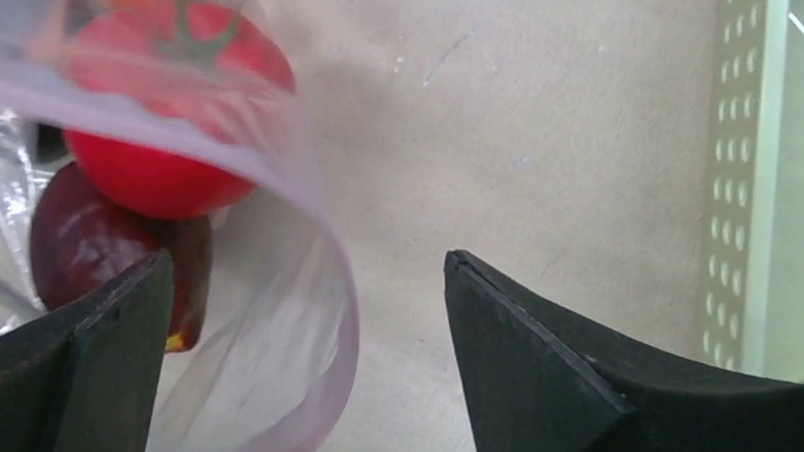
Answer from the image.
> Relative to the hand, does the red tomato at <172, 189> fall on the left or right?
For alignment with the red tomato at <172, 189>, the direction of travel is left.
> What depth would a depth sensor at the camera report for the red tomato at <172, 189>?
Looking through the camera, the red tomato at <172, 189> is about 7.9 in away.
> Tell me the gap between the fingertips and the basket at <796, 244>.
The distance from the fingertips to the basket is 8.3 in.
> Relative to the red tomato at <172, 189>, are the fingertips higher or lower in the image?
The fingertips are lower in the image.
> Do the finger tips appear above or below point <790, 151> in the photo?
The finger tips appear below point <790, 151> in the photo.
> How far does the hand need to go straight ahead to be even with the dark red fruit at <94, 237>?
The remaining forward travel before the fingers are even with the dark red fruit at <94, 237> is 1.8 in.
